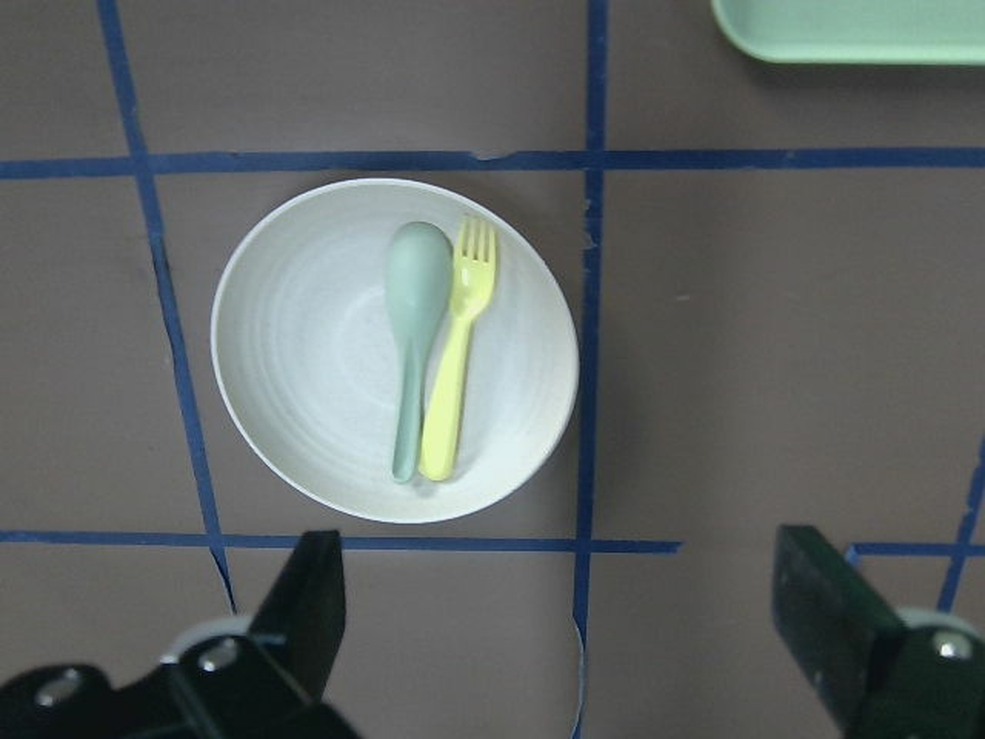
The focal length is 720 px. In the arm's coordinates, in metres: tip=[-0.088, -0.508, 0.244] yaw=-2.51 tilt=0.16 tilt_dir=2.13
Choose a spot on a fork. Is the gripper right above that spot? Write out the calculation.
Fork: at (473, 260)
Going straight down, the gripper lands at: (540, 278)
Gap right in the picture ~ -0.036 m
Gap up in the picture ~ 0.009 m
Picture right, in the arm's axes = (cos(yaw), sin(yaw)) = (cos(-2.51), sin(-2.51)) = (-0.807, -0.590)
Picture up, in the arm's axes = (-sin(yaw), cos(yaw)) = (0.590, -0.807)
Move = gap right * picture right + gap up * picture up = -0.036 * (-0.807, -0.590) + 0.009 * (0.590, -0.807) = (0.034, 0.014) m
Goal = tip + move = (-0.088, -0.508) + (0.034, 0.014) = (-0.054, -0.494) m
Length of the move = sqrt(0.034**2 + 0.014**2) = 0.037 m
Lined up (within 0.02 m)? 0.037 >= 0.02, so no
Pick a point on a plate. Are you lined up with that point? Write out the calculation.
Plate: at (305, 368)
Going straight down, the gripper lands at: (540, 278)
Gap right in the picture ~ -0.135 m
Gap up in the picture ~ -0.055 m
Picture right, in the arm's axes = (cos(yaw), sin(yaw)) = (cos(-2.51), sin(-2.51)) = (-0.807, -0.590)
Picture up, in the arm's axes = (-sin(yaw), cos(yaw)) = (0.590, -0.807)
Move = gap right * picture right + gap up * picture up = -0.135 * (-0.807, -0.590) + (-0.055) * (0.590, -0.807) = (0.076, 0.124) m
Goal = tip + move = (-0.088, -0.508) + (0.076, 0.124) = (-0.012, -0.384) m
Length of the move = sqrt(0.076**2 + 0.124**2) = 0.145 m
Lined up (within 0.02 m)? 0.145 >= 0.02, so no
